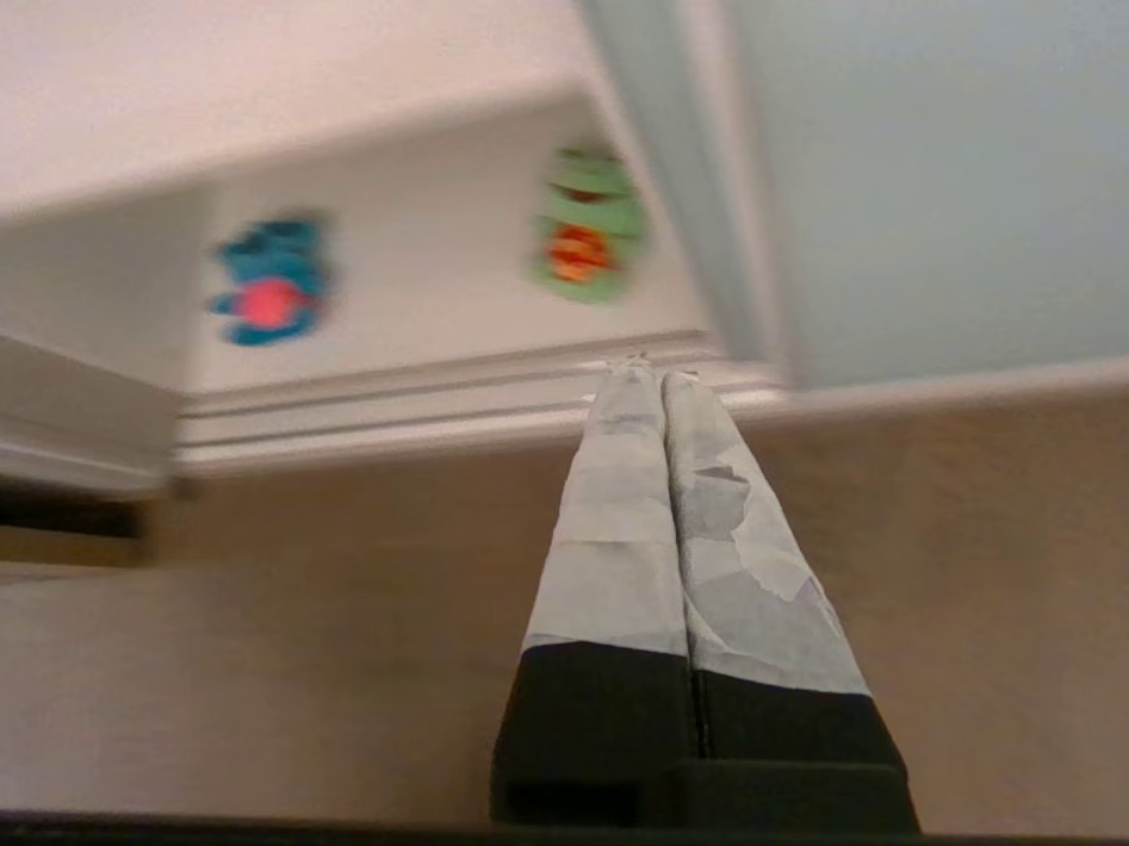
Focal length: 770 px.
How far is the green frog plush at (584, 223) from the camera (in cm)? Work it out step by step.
Physical size ≈ 12.4 cm
Endpoints: (542, 214), (644, 237)
Apparent size = √((644 − 542)² + (237 − 214)²) = 105 px
Depth = focal length × physical size / apparent size = 770 × 12.4 / 105 = 90.9 cm
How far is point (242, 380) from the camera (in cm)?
106.7
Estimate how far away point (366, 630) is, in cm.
102.1
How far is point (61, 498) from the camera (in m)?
1.096
